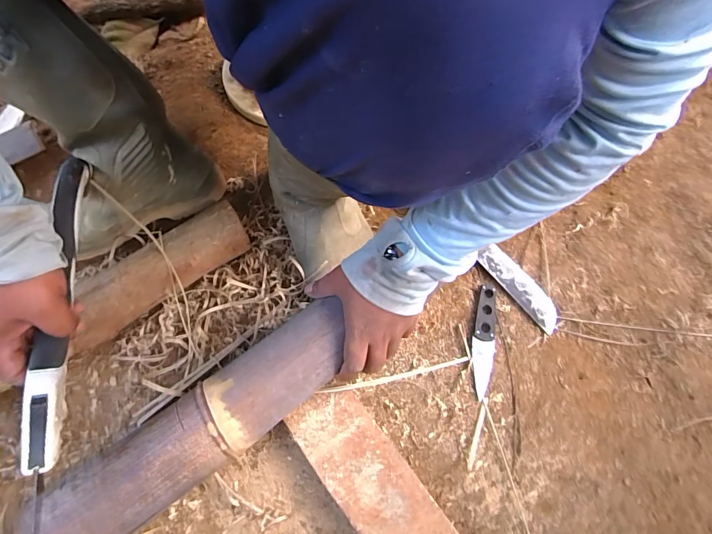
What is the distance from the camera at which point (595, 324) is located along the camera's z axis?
53.6 centimetres

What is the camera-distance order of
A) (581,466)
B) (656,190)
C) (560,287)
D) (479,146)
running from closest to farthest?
(479,146) < (581,466) < (560,287) < (656,190)

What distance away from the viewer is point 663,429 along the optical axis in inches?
19.22

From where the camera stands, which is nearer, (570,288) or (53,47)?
(53,47)

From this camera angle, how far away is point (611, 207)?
1.954 feet

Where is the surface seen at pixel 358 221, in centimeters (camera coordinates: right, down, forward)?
(0.4, -6.2, 52.7)

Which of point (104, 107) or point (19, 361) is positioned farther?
point (104, 107)

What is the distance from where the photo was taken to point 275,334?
1.372ft

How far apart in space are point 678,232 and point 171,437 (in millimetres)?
731

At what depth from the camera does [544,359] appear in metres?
0.52

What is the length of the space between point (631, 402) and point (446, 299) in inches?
10.59

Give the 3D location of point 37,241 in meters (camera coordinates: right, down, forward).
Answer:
(-0.261, -0.021, 0.317)

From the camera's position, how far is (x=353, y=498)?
416 millimetres

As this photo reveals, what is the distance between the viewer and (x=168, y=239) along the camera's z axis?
48.2cm

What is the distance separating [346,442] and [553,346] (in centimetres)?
30.9

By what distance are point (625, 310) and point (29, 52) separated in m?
0.76

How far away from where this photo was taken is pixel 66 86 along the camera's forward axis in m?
0.39

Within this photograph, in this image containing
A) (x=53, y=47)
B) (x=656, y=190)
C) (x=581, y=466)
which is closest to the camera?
(x=53, y=47)

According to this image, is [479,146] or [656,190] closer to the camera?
[479,146]

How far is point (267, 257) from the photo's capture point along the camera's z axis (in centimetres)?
53.1

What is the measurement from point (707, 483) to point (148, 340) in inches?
27.87

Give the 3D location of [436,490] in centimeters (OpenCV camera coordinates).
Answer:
(9.6, 26.5, 45.8)

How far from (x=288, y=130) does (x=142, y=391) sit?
1.309 ft
